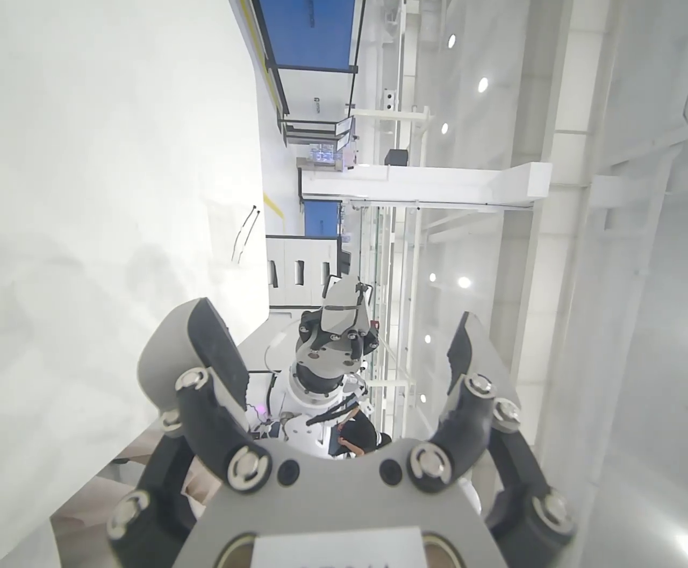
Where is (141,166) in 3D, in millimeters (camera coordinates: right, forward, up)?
(-177, 222, 122)

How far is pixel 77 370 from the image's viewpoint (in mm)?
161

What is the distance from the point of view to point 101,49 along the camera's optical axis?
0.545ft

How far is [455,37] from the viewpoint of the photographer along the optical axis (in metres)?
3.153

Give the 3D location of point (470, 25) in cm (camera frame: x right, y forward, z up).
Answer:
(168.9, 284.8, 336.6)

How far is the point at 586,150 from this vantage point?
181.8cm

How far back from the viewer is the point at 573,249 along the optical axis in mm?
1981

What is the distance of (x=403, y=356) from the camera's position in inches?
179.94

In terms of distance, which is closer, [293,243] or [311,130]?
[293,243]

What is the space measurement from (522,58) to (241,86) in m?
3.243

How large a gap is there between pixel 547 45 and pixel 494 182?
1.174 m

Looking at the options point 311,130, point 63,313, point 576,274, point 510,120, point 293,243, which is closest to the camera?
point 63,313

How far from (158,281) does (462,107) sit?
4212 mm

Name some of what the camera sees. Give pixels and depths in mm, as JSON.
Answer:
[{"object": "table", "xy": [135, 160], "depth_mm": 213}]

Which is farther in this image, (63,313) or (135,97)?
(135,97)

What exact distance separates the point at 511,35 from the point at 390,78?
164.5 cm

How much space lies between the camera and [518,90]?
229.3 centimetres

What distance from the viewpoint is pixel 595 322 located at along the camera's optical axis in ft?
5.732
